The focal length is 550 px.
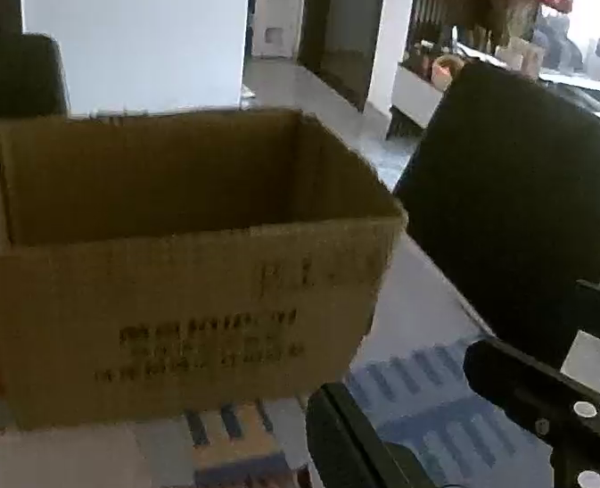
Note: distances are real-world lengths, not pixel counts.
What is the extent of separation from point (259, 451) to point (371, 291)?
0.408 feet

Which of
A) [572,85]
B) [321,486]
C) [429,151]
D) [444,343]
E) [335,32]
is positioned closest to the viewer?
[321,486]

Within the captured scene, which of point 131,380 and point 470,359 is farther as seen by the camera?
point 131,380

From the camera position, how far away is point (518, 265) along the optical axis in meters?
0.79

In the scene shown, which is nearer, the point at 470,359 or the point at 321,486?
the point at 470,359

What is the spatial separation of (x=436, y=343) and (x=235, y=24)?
48.08 inches

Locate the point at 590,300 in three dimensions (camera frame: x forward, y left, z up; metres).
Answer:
(0.195, -0.117, -0.021)

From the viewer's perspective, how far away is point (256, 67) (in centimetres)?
345.6

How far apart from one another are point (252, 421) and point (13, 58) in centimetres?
62.9

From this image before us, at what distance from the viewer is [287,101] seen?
119.27 inches

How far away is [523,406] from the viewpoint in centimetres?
14.3

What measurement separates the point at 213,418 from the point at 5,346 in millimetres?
152

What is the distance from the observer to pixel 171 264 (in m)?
0.26

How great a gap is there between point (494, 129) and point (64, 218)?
2.252 ft

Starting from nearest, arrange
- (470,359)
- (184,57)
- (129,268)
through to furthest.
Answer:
(470,359) → (129,268) → (184,57)

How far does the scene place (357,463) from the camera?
0.09 meters

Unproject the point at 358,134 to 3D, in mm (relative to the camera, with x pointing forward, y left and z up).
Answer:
(2794, -318, 555)

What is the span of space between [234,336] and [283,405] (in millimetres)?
90

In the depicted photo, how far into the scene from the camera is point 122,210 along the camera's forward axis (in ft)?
1.30

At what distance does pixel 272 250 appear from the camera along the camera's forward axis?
0.28 meters

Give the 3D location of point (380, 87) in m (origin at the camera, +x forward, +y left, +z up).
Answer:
(2.828, -0.455, 0.812)

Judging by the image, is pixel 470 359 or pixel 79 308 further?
pixel 79 308

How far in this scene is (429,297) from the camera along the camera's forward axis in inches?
19.98
